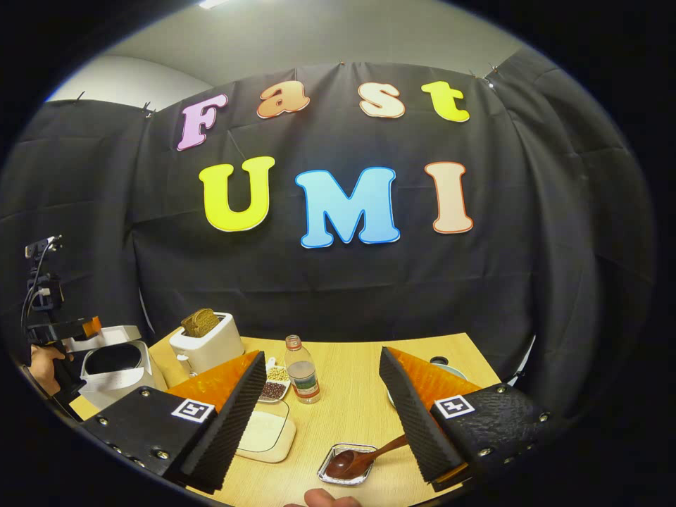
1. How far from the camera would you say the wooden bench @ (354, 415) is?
34.1 centimeters.
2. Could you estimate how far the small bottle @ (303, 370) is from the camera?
36.1 centimeters.
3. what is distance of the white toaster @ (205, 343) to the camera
40.5 centimeters.
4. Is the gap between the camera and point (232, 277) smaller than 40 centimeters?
Nope.
